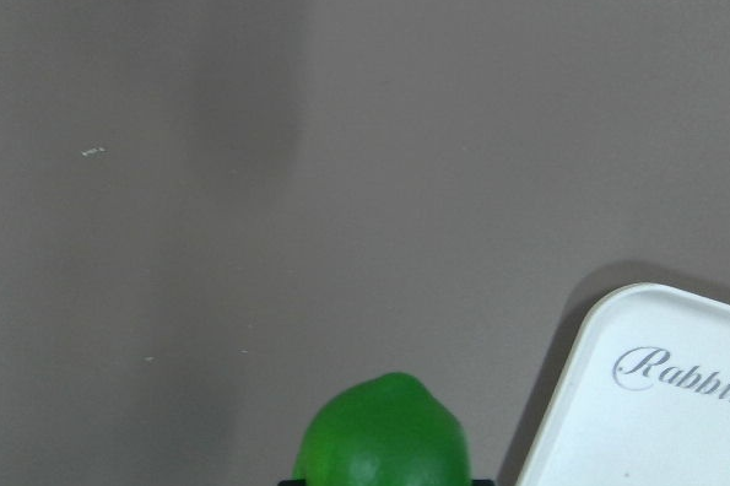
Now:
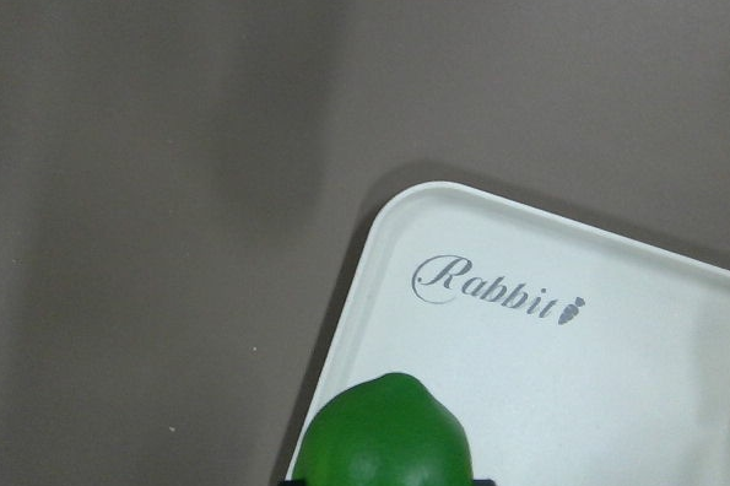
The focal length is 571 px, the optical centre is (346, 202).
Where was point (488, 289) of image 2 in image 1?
[684, 376]
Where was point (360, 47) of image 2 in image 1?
[575, 158]
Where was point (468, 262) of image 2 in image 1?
[666, 352]
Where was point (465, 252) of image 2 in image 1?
[665, 344]
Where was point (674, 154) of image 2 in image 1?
out of view
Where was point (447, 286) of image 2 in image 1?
[645, 375]
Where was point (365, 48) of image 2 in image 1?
[580, 159]
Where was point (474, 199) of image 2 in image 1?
[679, 298]
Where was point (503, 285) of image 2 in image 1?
[698, 373]
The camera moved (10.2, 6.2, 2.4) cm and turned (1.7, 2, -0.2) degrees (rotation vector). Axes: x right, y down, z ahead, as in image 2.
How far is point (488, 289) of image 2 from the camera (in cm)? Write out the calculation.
Same point in image 1: (684, 376)
Lens distortion: small
Without the rotation = (684, 376) rotated by (-1.7, -2, 0.2) degrees = (660, 392)
Parallax in x = 660 − 488 = 172 px
Pixels from centre = 660 − 346 = 314 px
Depth = (focal length × move right − pixels from centre × move ahead) / parallax = (571 × 10.2 − 314 × 2.4) / 172 = (5824.2 − 753.6) / 172 = 5070.6 / 172 = 29.5 cm
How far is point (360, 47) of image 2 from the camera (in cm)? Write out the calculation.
Same point in image 1: (575, 158)
Lens distortion: small
Without the rotation = (575, 158) rotated by (-1.7, -2, 0.2) degrees = (552, 176)
Parallax in x = 552 − 360 = 192 px
Pixels from centre = 552 − 346 = 206 px
Depth = (focal length × move right − pixels from centre × move ahead) / parallax = (571 × 10.2 − 206 × 2.4) / 192 = (5824.2 − 494.4) / 192 = 5329.8 / 192 = 27.8 cm
